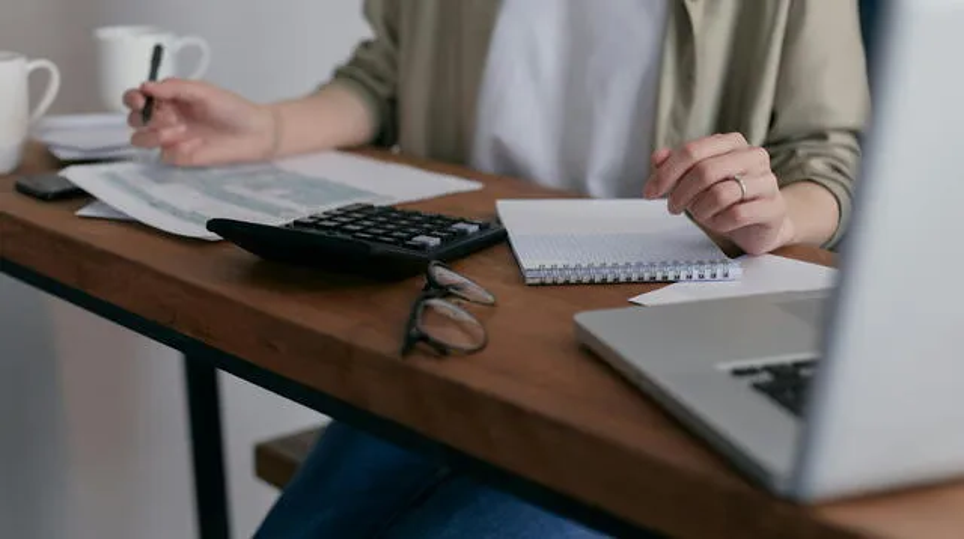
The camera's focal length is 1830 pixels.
Prompt: Is the gap between the camera and the white ceramic mug seen at (137, 59) smaller than 0.9 m?
Response: No.

Prompt: how far behind the eyeglasses seen at (446, 313), depth-wise, is the surface at (57, 312)?
Response: Approximately 0.81 m.

Prompt: So how far away from us is the document with chart seen at (253, 188) in this picture?
Response: Approximately 1.48 m.

Prompt: Which is further off, the laptop keyboard or the black calculator?
Response: The black calculator.

